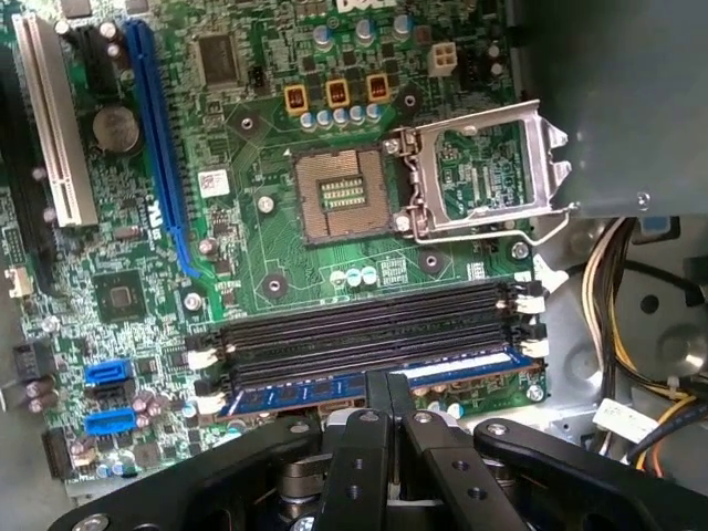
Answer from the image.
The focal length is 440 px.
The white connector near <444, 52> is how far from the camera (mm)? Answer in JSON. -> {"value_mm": 187}
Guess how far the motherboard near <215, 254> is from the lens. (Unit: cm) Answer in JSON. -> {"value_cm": 20.3}
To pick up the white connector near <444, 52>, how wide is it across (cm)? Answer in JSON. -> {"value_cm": 1.2}
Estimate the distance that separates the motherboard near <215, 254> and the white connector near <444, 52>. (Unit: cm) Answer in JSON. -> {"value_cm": 13.6}
